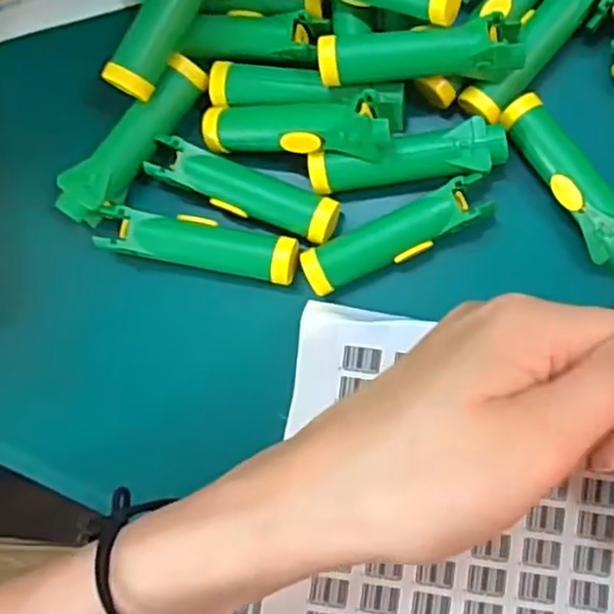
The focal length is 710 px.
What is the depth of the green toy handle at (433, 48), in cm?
28.5
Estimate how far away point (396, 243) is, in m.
0.282
